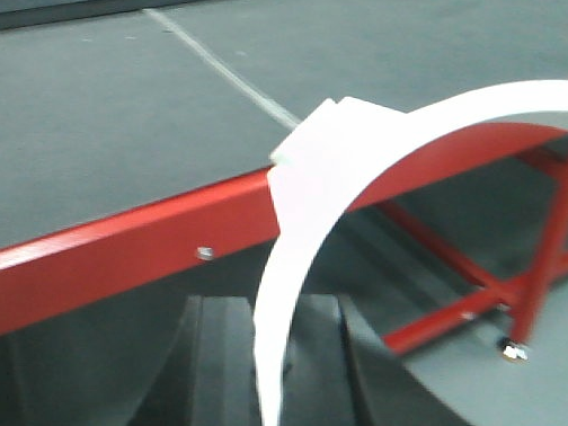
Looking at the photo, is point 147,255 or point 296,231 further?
point 147,255

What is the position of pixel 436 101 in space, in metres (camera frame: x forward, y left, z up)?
(0.900, -0.245, 0.179)

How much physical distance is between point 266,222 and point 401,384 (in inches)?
24.86

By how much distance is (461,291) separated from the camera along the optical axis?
5.681 feet

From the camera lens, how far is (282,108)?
0.89 meters

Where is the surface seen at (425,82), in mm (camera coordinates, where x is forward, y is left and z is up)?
(976, -247, 228)

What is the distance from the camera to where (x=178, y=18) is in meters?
1.35

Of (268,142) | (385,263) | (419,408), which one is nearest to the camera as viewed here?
(419,408)

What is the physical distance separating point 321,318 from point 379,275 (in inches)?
68.15

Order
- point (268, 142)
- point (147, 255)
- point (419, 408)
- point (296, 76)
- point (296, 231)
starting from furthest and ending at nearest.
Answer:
point (296, 76) > point (268, 142) > point (147, 255) > point (296, 231) > point (419, 408)

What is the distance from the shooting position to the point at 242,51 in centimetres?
113.6

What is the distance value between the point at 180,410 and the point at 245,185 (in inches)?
24.08

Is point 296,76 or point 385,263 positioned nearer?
point 296,76

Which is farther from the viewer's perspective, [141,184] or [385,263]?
[385,263]

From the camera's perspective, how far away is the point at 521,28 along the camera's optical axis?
125.3cm

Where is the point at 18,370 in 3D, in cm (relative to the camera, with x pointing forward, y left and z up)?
(130.7, 61.6, -36.5)

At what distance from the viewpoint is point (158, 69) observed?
1.05 m

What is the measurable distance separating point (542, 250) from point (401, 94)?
650 mm

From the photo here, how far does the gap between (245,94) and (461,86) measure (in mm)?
368

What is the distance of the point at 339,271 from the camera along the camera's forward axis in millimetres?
1829

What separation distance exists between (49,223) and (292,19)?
0.91 m

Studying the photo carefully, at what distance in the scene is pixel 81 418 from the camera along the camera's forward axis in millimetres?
1217

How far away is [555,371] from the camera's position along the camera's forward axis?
60.30 inches
